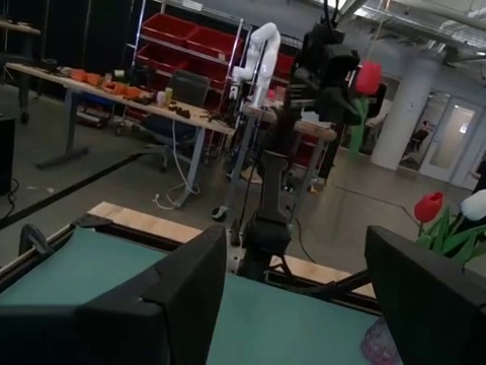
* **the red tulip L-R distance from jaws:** 212 millimeters to the right.
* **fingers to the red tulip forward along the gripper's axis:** 326 millimeters.
